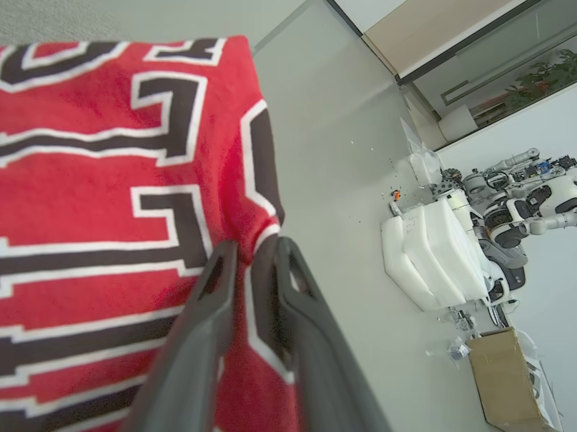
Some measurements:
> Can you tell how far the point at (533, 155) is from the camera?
3.09 m
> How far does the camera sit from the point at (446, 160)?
3.51 m
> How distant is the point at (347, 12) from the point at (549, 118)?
1.87 m
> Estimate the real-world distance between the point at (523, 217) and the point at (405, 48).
2.15 m
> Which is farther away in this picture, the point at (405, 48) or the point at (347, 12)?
the point at (405, 48)
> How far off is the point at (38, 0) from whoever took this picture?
0.21 m
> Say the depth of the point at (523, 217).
2.13 m
